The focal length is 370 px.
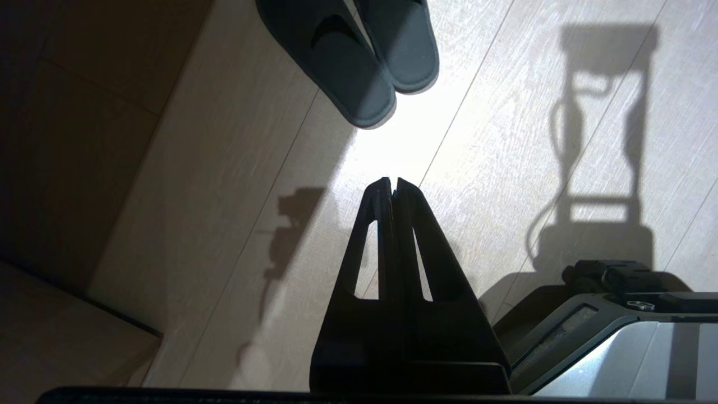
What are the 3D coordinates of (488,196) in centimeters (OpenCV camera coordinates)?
(19.1, -1.4, 54.2)

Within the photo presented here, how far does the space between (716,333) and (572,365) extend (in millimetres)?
121

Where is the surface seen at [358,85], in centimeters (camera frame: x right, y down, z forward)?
(-0.2, -16.6, 50.0)

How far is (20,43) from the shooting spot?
1.715 feet

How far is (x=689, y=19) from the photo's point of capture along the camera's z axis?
51.4 cm

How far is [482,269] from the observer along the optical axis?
552 mm

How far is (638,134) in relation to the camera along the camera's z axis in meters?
0.531

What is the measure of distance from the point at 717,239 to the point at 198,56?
81.8cm

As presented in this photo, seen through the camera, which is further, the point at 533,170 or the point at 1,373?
the point at 533,170

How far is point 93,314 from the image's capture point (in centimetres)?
53.2

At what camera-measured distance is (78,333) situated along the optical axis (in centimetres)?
49.0

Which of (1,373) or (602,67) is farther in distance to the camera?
(602,67)

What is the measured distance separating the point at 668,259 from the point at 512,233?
244 mm

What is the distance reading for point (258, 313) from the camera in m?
0.561

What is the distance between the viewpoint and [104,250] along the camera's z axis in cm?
55.4

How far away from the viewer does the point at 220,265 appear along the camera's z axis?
0.555 m

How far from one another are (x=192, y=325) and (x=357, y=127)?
0.399 m

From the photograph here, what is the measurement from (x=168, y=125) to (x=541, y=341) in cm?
55.9

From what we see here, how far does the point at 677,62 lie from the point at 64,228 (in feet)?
3.100

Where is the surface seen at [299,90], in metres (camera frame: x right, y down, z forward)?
(-0.087, -0.169, 0.529)

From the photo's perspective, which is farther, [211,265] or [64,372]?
[211,265]
